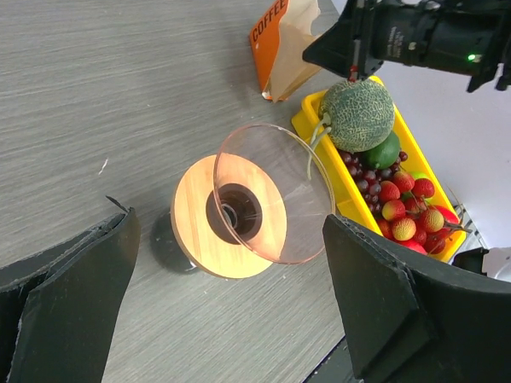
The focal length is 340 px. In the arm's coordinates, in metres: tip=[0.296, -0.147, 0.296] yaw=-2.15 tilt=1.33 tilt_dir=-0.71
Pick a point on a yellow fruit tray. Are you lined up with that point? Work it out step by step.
Yellow fruit tray: pixel (351, 203)
Where the gripper would land if lowered straight down: (117, 285)
Offset right in the image ≈ 0.344 m
Offset up in the image ≈ 0.143 m
Image right, in the arm's axes = (cos(yaw), sin(yaw)) = (cos(-2.15), sin(-2.15)) = (-0.547, -0.837)
Image up, in the arm's axes = (-sin(yaw), cos(yaw)) = (0.837, -0.547)
Move = offset right × image right + offset up × image up = 0.344 × (-0.547, -0.837) + 0.143 × (0.837, -0.547) = (-0.068, -0.366) m
Goal = tip + move = (0.296, -0.147) + (-0.068, -0.366) = (0.228, -0.513) m
Distance to move = √((-0.068)² + (-0.366)²) = 0.372 m
Lined up (within 0.02 m)? 0.372 ≥ 0.02, so no
